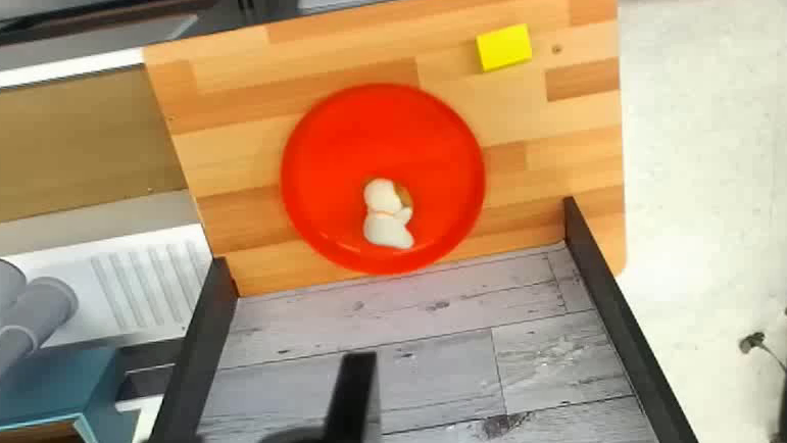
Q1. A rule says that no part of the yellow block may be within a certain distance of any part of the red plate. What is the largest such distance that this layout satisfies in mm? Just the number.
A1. 45

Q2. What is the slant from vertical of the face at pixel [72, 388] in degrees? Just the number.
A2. 2

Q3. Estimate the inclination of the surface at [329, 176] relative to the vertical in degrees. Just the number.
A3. 88

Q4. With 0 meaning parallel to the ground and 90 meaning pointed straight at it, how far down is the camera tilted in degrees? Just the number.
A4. 66

